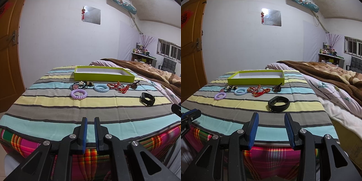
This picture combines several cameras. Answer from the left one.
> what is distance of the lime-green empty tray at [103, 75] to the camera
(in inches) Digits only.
13.9
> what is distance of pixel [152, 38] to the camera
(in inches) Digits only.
71.8
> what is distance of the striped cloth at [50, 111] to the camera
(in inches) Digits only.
7.3
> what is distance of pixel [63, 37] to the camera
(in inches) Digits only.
45.1
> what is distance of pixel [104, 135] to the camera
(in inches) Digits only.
3.0
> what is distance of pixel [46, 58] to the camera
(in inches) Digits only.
45.8
